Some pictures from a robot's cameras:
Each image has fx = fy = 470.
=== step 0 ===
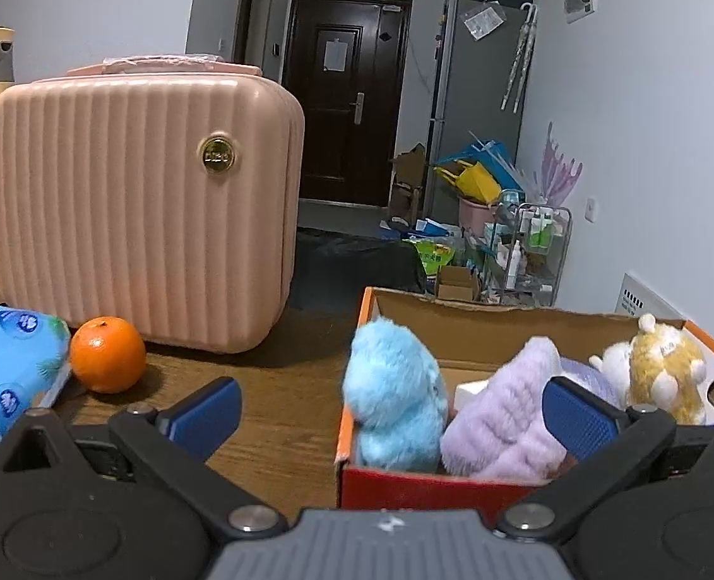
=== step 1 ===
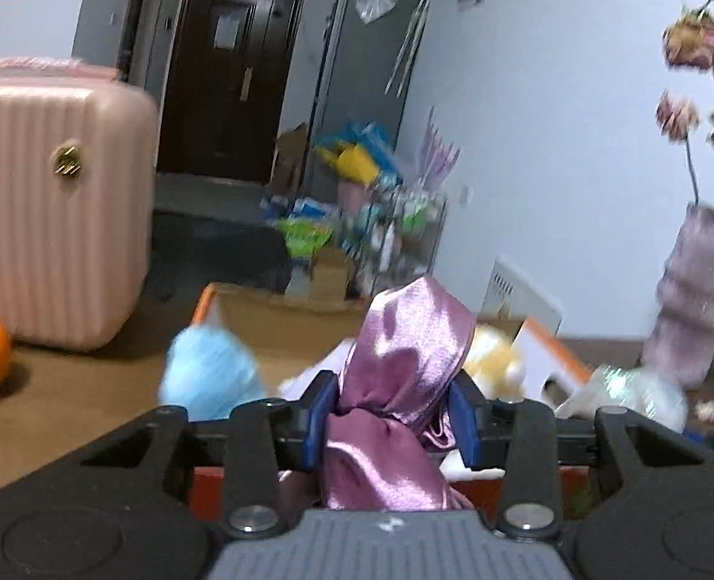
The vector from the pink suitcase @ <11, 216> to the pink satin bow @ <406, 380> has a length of 355 millimeters.
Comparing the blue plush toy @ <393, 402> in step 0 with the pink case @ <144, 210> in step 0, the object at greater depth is the pink case.
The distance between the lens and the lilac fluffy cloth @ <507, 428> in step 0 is 205 millimeters.
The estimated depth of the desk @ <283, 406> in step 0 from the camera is 347 millimeters.
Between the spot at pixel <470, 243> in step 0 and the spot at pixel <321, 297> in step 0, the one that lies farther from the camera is the spot at pixel <470, 243> in step 0.
